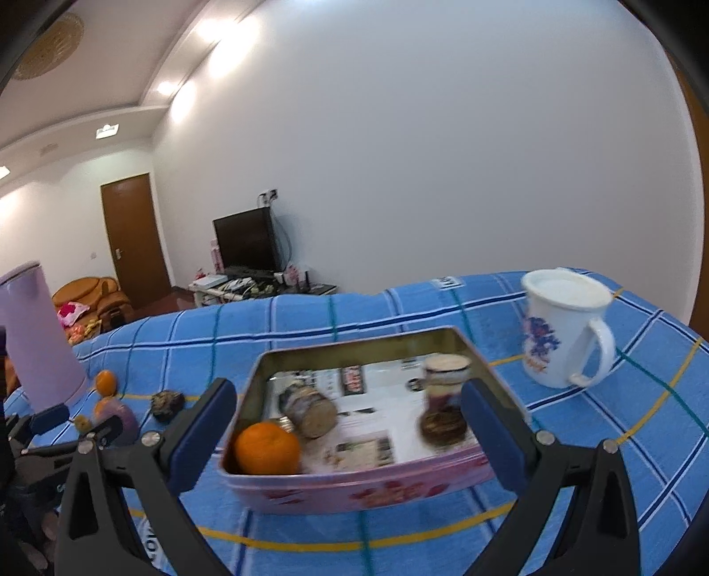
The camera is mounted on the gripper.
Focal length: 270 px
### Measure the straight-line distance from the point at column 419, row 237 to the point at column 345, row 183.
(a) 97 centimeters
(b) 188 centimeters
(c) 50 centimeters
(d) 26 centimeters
(c) 50 centimeters

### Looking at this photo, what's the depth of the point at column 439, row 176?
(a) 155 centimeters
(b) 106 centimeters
(b) 106 centimeters

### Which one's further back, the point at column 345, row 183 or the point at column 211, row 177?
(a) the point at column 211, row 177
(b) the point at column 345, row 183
(a) the point at column 211, row 177

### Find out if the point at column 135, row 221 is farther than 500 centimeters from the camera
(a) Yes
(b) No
(b) No

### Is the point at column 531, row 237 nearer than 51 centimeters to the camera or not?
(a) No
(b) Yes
(a) No

